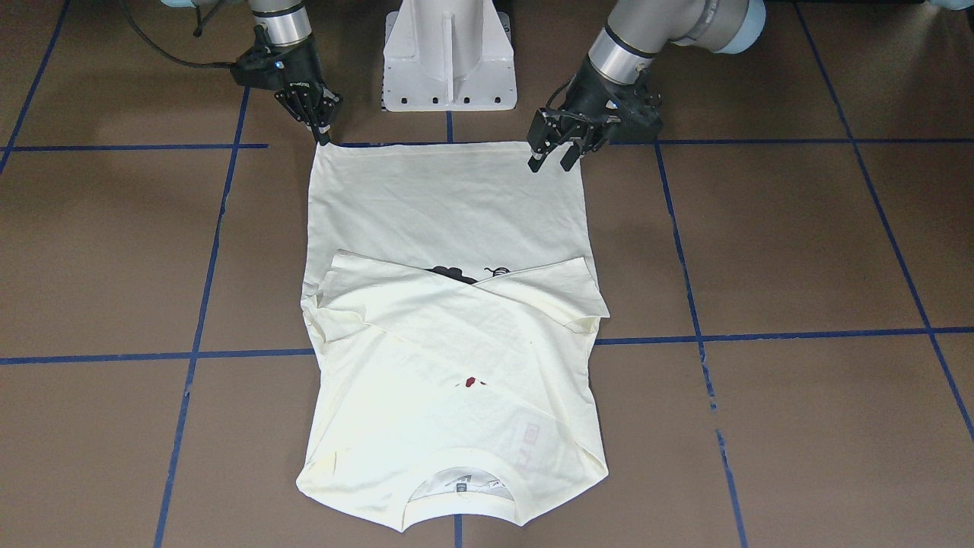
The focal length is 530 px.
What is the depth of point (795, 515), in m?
0.753
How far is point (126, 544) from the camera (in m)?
0.701
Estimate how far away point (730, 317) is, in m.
0.880
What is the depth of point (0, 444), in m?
0.747
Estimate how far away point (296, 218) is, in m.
0.917
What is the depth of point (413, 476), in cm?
74.9
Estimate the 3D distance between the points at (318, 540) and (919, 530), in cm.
84.9
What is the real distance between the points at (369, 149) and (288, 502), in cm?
61.2
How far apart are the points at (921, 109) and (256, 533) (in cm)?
145.7
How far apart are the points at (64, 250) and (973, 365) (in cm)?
151.1
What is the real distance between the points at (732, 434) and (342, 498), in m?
0.578
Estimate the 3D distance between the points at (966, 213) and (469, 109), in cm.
95.8
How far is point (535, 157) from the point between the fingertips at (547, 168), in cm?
4.9
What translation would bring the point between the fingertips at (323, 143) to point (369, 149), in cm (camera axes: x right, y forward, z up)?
7.0, 4.9, 0.1
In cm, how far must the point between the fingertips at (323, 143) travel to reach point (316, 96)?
10.2
